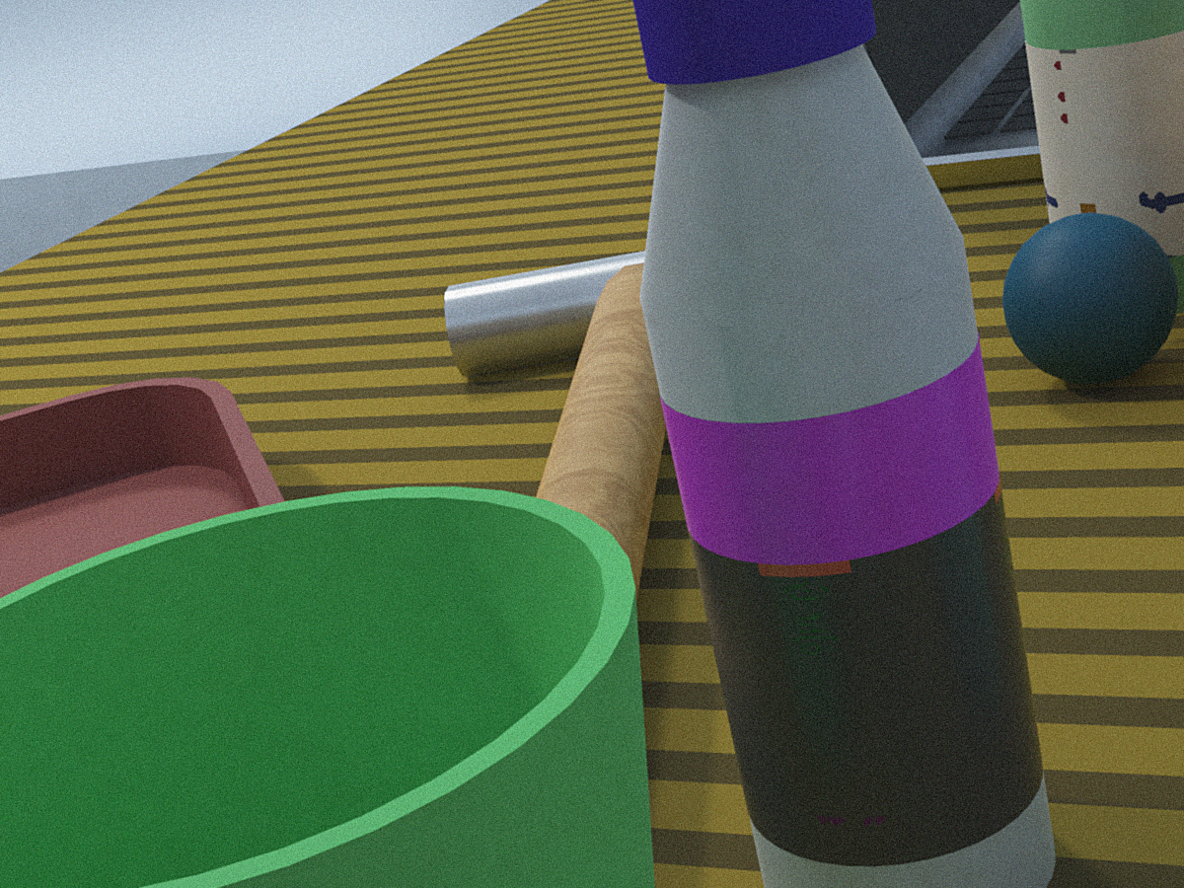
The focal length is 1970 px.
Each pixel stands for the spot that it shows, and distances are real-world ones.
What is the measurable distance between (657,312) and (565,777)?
0.10 metres

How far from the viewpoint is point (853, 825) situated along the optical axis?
10.72 inches

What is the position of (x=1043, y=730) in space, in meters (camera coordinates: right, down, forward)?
(0.075, 0.047, 0.327)

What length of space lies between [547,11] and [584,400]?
84.2 centimetres

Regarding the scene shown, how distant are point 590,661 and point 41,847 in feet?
0.27

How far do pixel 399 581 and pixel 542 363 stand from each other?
1.099ft

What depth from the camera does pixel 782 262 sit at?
0.25 m

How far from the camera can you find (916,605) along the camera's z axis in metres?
0.26

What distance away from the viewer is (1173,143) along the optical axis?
0.48m

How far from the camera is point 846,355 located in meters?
0.25

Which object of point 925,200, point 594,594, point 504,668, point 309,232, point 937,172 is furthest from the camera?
point 309,232

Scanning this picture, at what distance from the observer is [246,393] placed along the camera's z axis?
0.60 metres

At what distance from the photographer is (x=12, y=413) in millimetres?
538

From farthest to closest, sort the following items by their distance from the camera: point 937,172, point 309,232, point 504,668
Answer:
1. point 309,232
2. point 937,172
3. point 504,668

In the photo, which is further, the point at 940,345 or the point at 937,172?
the point at 937,172

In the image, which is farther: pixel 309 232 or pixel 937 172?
pixel 309 232

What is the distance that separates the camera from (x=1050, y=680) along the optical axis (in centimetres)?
34.1

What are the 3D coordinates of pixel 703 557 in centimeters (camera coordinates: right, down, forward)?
(1.5, 1.6, 27.2)

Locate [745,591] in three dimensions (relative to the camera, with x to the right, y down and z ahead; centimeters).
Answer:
(2.1, 2.0, 26.6)

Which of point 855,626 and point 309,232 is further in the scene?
point 309,232

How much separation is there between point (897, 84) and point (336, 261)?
219 millimetres

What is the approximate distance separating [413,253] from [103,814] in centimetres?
50.9

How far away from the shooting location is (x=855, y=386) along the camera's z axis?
0.25m
